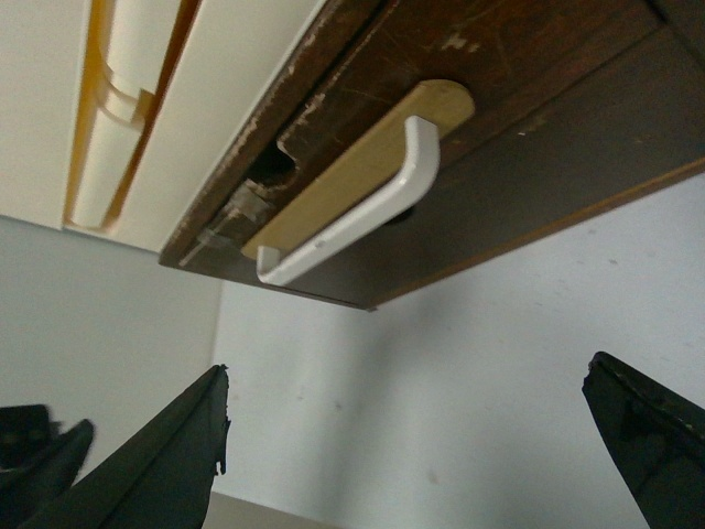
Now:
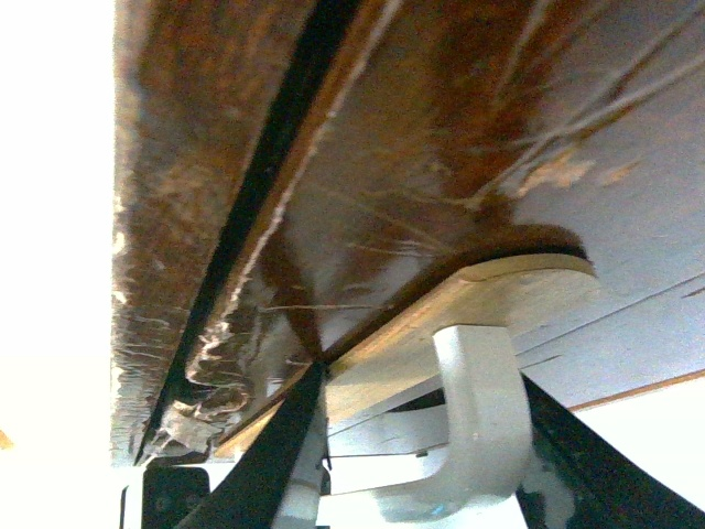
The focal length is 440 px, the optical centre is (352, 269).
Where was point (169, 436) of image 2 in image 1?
[233, 210]
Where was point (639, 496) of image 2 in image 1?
on the gripper
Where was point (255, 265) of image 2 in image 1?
[354, 57]
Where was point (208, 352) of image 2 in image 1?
[305, 116]
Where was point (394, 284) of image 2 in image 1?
[403, 79]
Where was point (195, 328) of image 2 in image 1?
[308, 97]
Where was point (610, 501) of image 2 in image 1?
on the gripper
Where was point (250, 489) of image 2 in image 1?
on the gripper
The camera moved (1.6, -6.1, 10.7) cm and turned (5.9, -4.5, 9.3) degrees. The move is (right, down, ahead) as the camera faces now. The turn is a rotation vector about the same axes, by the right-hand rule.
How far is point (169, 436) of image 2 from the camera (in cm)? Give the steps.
In image 1: (233, 210)
Lens distortion: small
With the camera's turn undone = (233, 210) rotated by (-5.9, 4.5, -9.3) degrees = (266, 273)
Disparity in y = 273 − 436 = -163 px
Pixels from centre = 273 − 269 = 4 px
Depth = (focal length × move down − pixels from centre × move ahead) ÷ disparity = (440 × (-6.1) − 4 × 10.7) ÷ (-163) = (-2684 − 42.8) ÷ (-163) = -2726.8 ÷ (-163) = 16.7 cm
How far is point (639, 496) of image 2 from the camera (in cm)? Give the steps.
In image 1: it moves with the camera, so can't triangulate
Depth by eye ≈ 6.1 cm
